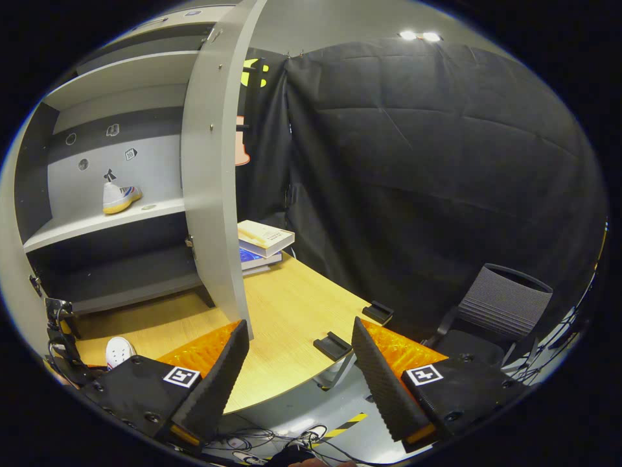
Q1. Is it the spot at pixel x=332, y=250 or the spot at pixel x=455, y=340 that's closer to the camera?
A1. spot at pixel x=455, y=340

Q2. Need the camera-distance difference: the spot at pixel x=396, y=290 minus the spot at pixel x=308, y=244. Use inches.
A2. -9

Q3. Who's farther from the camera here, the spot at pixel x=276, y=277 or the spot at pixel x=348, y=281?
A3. spot at pixel x=348, y=281

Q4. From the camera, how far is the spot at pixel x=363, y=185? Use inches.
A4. 33

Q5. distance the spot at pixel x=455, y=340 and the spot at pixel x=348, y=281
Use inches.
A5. 26

